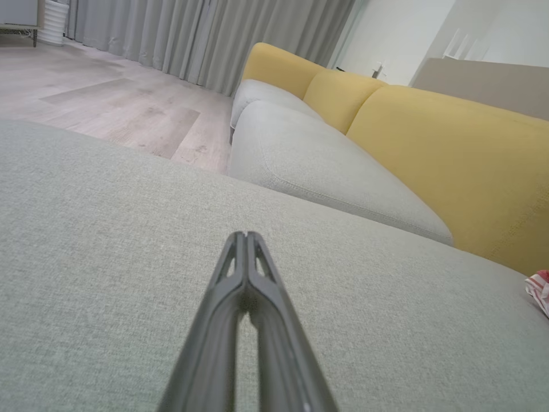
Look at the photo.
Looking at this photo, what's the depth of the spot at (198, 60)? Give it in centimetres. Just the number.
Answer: 323.2
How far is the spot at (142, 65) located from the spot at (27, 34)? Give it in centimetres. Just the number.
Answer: 111.3
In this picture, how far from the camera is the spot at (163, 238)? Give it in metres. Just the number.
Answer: 0.223
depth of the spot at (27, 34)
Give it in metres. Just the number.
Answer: 2.188
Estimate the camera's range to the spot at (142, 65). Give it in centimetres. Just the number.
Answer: 308.9
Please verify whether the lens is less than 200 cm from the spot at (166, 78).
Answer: no
